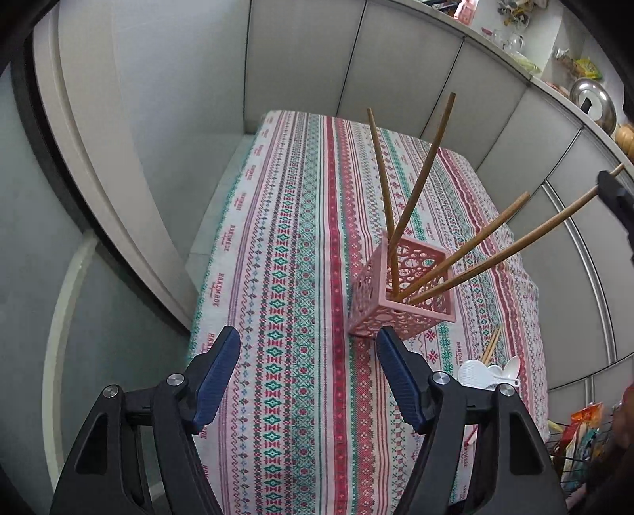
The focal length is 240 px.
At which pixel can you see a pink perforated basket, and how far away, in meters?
[400,295], 0.233 meters

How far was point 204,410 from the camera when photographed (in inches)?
2.56

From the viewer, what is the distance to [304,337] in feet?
0.84

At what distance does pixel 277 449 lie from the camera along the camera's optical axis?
18.9 cm

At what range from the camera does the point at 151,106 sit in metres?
0.29

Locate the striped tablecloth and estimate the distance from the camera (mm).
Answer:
(293, 246), 312 mm

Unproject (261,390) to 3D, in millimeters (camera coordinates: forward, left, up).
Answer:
(218, 49, -123)

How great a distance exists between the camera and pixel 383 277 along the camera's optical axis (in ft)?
0.62

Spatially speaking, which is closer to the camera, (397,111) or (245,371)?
(245,371)

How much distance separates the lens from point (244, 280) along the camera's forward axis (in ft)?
0.91

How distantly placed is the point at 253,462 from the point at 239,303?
17.4 cm

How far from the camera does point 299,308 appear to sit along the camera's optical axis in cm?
27.2

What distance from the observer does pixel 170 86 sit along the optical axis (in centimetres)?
32.2

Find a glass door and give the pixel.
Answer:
(60, 317)

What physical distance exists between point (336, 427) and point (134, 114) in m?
0.52

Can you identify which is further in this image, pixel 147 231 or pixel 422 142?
pixel 422 142

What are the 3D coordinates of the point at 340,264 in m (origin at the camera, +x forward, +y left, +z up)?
(0.310, -0.040, 0.003)

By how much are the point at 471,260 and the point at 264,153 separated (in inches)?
16.60

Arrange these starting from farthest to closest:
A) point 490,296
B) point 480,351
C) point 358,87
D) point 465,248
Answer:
point 358,87 → point 490,296 → point 480,351 → point 465,248

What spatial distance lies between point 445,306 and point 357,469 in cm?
19.1
